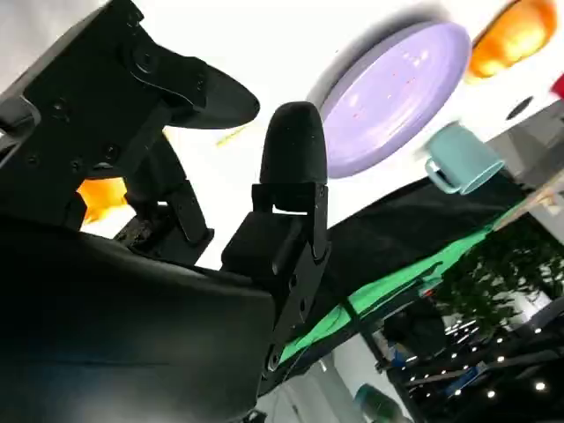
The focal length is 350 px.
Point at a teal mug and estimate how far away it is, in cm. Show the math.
Position in the image: (458, 159)
Edge pixels: (435, 184), (479, 140)
Span in pixels = √((479 − 435)² + (184 − 140)²) = 62 px
True span ≈ 9.2 cm
Distance from the camera = focal length × true span / span in pixels = 350 × 9.2 / 62 = 51.9 cm
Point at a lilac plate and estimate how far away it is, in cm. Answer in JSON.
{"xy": [397, 88], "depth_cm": 37.0}
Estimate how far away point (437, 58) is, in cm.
35.4
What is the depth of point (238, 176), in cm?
34.7
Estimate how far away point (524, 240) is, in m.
3.405
